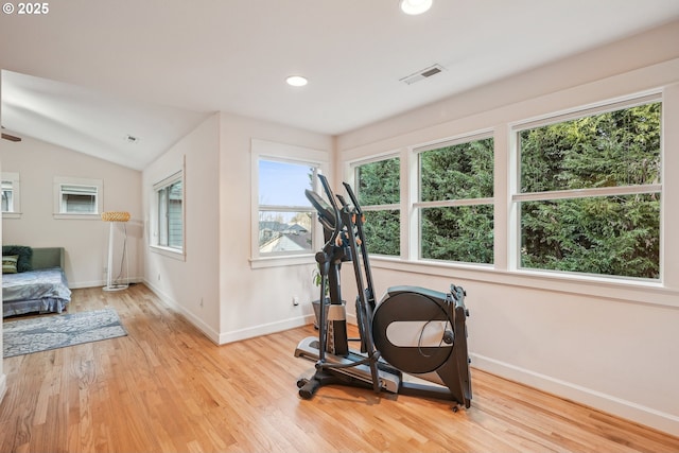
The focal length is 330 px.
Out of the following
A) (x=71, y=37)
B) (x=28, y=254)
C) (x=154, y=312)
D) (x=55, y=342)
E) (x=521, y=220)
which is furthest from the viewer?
(x=28, y=254)

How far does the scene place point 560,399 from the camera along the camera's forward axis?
89.4 inches

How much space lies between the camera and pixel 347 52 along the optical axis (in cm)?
222

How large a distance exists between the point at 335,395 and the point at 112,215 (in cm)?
596

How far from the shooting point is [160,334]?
3.68 m

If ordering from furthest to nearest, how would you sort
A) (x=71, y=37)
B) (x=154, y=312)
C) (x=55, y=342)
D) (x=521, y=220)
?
(x=154, y=312) > (x=55, y=342) > (x=521, y=220) > (x=71, y=37)

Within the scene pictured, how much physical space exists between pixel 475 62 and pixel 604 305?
1865 millimetres

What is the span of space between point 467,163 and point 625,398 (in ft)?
6.61

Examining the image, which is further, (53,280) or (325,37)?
(53,280)

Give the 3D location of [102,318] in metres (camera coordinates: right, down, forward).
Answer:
(-3.15, 1.23, 4.32)

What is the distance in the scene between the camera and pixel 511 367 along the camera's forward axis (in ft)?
8.38

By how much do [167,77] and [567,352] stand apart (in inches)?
143

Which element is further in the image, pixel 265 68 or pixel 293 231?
pixel 293 231

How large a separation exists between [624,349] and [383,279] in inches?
80.8

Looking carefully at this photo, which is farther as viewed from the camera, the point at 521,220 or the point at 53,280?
the point at 53,280

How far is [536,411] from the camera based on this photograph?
2.13m

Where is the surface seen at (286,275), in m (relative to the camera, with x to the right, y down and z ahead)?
(-0.62, 0.58, 3.85)

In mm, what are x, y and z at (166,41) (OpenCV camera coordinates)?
(-1106, -1177, 2072)

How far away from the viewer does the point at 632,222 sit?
2.14 metres

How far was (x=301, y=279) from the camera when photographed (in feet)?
13.1

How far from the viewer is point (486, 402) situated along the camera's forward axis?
224 centimetres

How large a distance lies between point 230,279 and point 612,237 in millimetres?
3277

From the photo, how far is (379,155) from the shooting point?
12.2ft
